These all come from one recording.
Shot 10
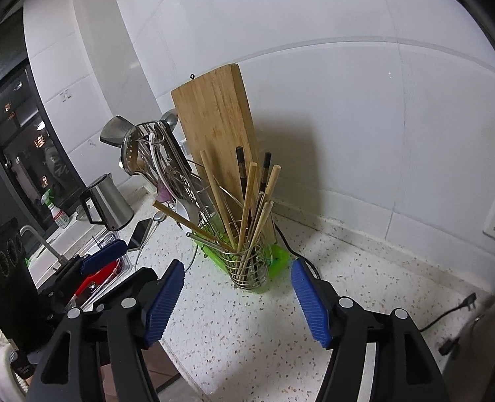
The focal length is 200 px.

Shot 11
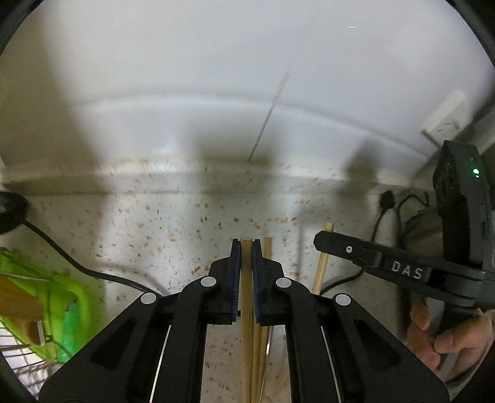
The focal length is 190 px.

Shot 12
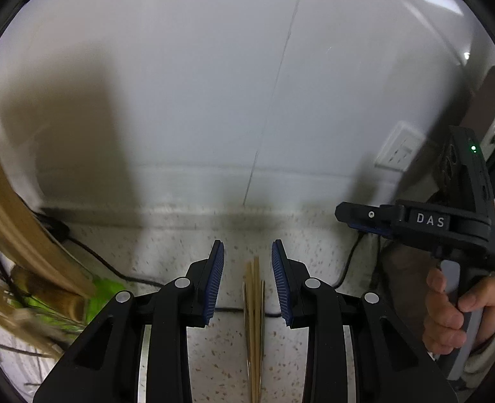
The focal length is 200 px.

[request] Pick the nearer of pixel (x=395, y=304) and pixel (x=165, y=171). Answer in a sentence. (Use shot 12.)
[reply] That would be pixel (x=165, y=171).
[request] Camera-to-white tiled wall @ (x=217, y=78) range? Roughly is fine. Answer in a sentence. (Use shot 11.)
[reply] That's 110mm.
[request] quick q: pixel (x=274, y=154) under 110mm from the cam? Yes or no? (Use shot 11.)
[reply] No
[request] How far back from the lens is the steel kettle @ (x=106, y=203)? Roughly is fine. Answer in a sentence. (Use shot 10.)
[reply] It's 753mm away.
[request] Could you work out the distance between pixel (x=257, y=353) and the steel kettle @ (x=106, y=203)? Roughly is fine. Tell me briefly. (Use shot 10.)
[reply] Close to 839mm.
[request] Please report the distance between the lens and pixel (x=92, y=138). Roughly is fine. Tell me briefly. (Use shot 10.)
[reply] Somewhere near 729mm.
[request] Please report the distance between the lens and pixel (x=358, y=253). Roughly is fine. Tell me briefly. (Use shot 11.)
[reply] Maybe 110mm.
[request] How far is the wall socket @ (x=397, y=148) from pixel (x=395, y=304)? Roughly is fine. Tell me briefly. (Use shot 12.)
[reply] Around 283mm.
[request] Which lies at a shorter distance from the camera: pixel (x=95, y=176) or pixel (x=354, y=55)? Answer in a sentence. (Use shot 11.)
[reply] Pixel (x=354, y=55) is closest.
